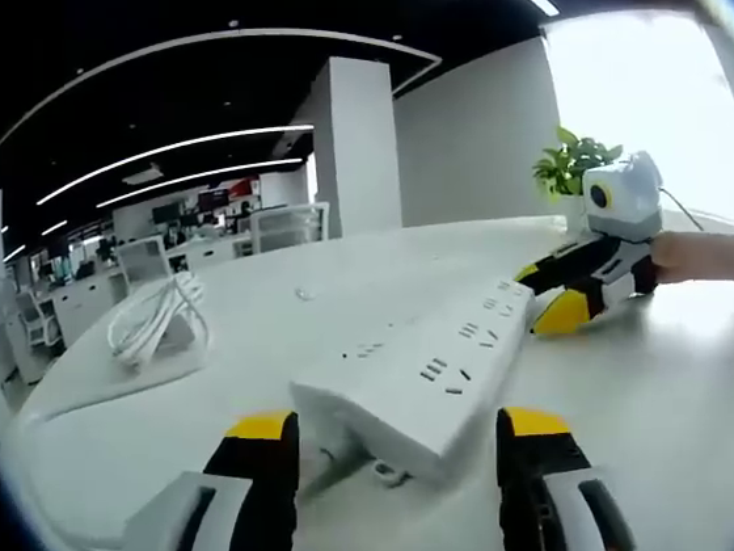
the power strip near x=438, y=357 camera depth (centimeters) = 13.5
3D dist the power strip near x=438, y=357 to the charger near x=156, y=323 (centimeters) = 26.7
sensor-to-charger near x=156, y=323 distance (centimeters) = 22.0
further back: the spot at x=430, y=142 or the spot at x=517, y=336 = spot at x=430, y=142
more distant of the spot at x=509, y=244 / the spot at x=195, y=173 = spot at x=195, y=173
